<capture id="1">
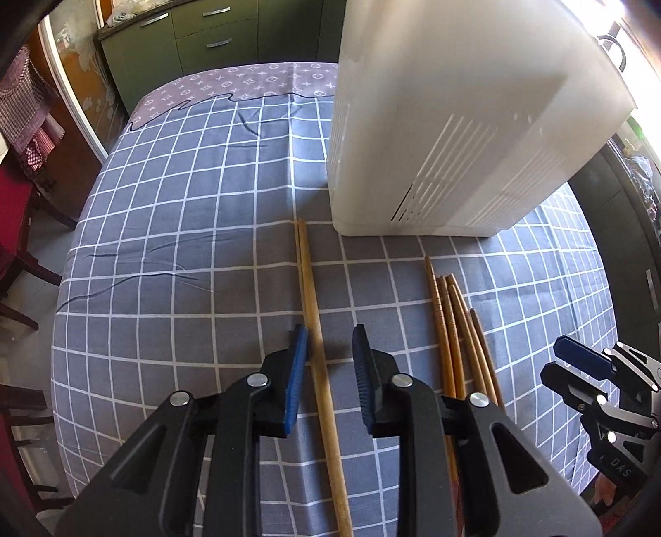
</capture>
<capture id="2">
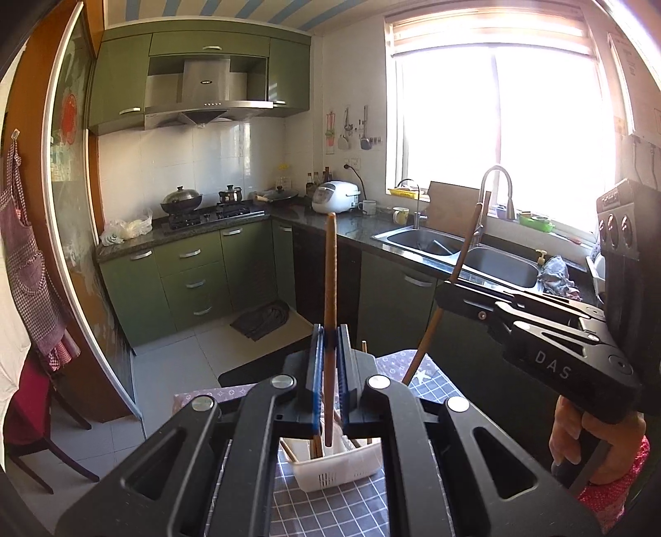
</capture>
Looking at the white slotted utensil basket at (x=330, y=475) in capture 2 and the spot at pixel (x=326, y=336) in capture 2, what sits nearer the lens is the spot at pixel (x=326, y=336) in capture 2.
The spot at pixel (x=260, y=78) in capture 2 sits one hundred fifty-five centimetres from the camera.
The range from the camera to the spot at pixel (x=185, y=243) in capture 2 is one hundred forty-four centimetres.
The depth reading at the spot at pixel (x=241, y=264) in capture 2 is one hundred seventy-five centimetres.
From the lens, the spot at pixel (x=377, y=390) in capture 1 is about eight centimetres away.
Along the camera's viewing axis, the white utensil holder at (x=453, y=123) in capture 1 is seven centimetres out.
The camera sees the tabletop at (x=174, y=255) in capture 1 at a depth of fourteen centimetres.
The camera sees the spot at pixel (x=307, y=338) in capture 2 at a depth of one hundred seventy-two centimetres.
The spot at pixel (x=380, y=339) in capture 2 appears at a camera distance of one hundred twenty-four centimetres.
